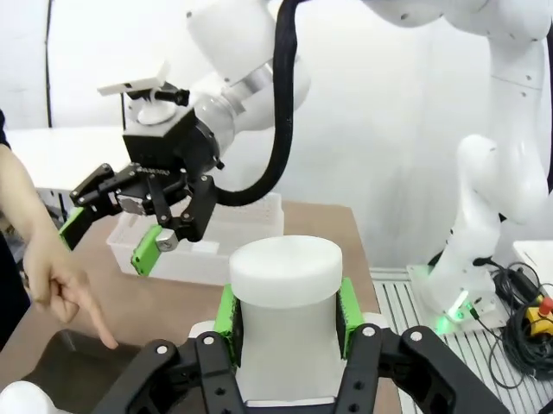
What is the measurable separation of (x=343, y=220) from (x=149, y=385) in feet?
2.158

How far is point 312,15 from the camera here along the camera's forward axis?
1072 mm

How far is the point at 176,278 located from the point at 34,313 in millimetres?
271

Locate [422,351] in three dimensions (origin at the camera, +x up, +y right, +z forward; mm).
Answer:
(-46, 48, 88)

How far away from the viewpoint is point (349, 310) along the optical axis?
11.5cm

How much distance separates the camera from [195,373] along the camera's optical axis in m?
0.097

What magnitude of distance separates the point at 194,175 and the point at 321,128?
112.1 cm

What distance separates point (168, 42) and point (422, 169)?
52.08 inches

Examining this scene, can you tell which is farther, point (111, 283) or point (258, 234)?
point (258, 234)

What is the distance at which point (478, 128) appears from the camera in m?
1.254

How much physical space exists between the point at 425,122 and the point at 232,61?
1.226 meters

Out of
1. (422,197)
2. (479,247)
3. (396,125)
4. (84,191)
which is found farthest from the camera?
(422,197)

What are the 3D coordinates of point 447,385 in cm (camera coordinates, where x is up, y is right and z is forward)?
(-5.2, 5.1, 7.3)

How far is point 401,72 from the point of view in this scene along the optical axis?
3.844 feet

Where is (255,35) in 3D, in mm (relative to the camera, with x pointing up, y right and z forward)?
(187, -22, 299)

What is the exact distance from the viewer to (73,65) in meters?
1.241

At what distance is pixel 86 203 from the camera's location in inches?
10.45

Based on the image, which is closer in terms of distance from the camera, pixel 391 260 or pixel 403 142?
pixel 403 142

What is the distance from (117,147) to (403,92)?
1.194 meters

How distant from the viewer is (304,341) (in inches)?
4.71

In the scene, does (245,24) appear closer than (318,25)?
Yes

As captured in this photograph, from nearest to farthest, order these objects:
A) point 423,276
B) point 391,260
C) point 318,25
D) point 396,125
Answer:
point 423,276, point 318,25, point 396,125, point 391,260

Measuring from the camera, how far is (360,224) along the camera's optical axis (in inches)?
61.40
